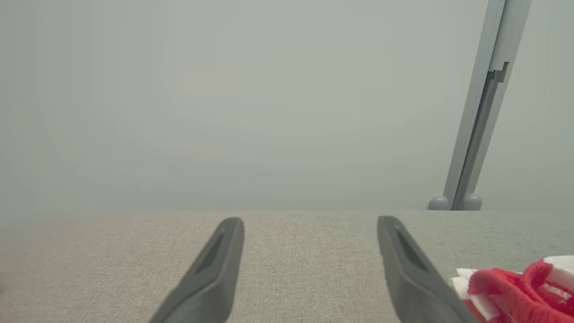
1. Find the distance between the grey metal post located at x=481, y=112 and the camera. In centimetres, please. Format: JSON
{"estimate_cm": 62.1}
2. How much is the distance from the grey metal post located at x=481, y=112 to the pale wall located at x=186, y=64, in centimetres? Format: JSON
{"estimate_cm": 53.3}
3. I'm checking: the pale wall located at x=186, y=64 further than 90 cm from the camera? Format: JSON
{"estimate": false}
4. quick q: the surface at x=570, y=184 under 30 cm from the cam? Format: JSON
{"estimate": false}
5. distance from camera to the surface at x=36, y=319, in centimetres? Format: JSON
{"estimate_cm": 23.3}
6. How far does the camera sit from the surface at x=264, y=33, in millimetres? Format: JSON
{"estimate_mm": 567}
